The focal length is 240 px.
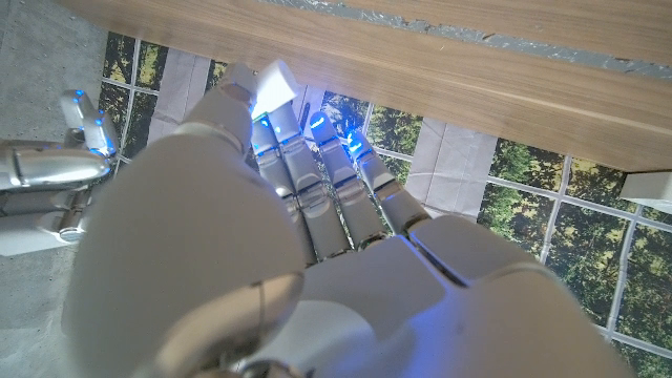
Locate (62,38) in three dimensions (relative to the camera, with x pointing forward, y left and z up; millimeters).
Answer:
(614, 698, 373)

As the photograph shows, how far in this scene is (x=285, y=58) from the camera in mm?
445

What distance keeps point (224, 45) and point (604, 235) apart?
803mm

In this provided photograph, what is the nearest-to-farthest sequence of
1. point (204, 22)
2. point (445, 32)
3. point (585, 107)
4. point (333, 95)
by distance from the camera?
point (445, 32) < point (585, 107) < point (204, 22) < point (333, 95)

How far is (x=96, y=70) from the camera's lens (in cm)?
68.9

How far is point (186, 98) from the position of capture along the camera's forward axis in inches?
25.22

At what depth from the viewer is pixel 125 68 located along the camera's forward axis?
69.1 centimetres

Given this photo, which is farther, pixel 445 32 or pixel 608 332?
pixel 608 332

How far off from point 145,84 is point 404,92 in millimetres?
725

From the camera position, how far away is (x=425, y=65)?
31.6cm

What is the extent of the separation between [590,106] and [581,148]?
153mm

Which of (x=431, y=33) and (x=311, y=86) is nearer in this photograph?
(x=431, y=33)

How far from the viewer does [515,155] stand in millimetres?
463

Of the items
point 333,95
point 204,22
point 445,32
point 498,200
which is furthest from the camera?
point 333,95

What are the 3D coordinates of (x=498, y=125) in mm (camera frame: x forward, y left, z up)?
(415, -296, 112)

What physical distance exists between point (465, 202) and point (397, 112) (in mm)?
222

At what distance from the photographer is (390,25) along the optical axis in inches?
10.50

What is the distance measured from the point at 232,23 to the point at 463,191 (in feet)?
1.67

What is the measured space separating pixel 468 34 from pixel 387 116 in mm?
279

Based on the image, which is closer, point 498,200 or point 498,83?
point 498,83

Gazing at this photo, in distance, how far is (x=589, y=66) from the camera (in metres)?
0.23

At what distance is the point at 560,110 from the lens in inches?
12.30

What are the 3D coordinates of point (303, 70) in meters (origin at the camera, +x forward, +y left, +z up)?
(0.475, 0.054, 0.229)
